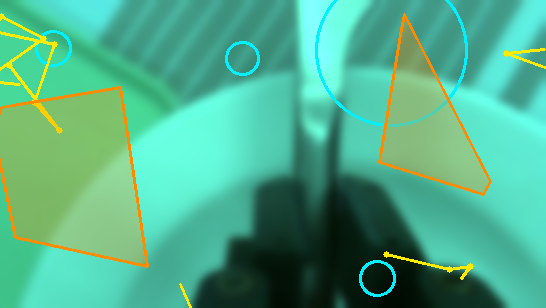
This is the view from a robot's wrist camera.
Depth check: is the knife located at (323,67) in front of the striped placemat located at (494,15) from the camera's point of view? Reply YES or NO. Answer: YES
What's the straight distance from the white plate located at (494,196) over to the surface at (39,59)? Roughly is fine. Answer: 20 centimetres
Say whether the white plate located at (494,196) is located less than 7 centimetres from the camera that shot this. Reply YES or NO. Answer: NO
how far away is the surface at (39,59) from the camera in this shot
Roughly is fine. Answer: 20 centimetres
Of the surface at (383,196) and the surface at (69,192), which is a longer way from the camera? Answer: the surface at (69,192)
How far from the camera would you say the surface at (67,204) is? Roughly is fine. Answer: 19 centimetres
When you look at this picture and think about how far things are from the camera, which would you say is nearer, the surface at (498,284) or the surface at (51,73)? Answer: the surface at (498,284)
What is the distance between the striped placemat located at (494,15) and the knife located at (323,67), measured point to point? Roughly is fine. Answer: 13 centimetres
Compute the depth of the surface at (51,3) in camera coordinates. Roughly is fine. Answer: 21 centimetres
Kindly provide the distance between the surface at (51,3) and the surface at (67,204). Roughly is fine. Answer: 10 centimetres
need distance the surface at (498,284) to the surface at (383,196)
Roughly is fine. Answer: 8 centimetres
